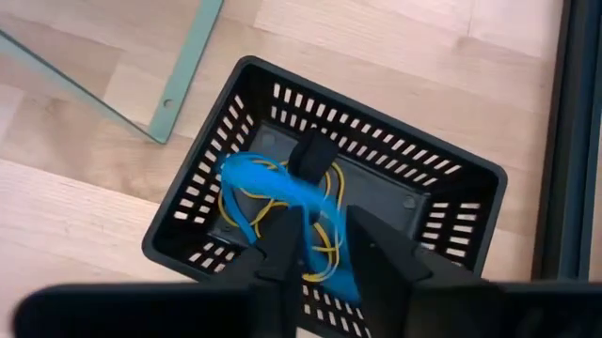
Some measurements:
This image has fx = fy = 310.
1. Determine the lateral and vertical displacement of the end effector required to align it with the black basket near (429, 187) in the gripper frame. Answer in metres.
0.074 metres to the right, then 0.026 metres down.
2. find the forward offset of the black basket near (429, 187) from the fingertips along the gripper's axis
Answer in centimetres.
Around 8.7 centimetres.
